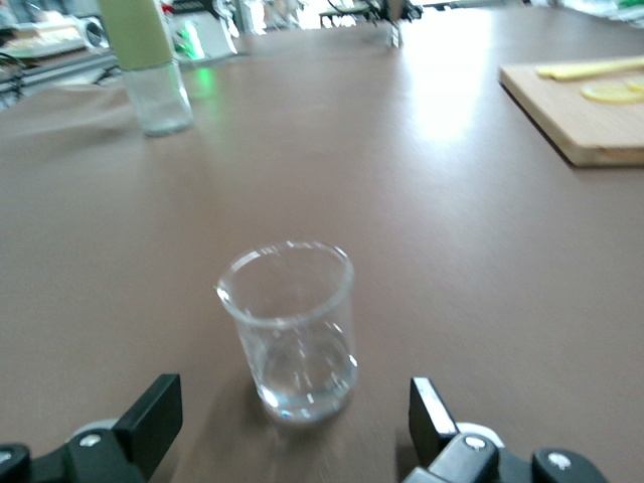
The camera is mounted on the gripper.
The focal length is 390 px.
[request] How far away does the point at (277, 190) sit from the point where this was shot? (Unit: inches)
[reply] 13.4 inches.
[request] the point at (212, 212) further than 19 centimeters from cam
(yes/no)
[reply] Yes.
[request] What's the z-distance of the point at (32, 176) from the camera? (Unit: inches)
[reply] 17.1 inches.
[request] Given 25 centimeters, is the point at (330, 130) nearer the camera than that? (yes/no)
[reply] No.
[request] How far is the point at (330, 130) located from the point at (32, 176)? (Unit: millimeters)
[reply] 341 millimeters.
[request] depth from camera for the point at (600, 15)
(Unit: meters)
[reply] 1.035 meters.
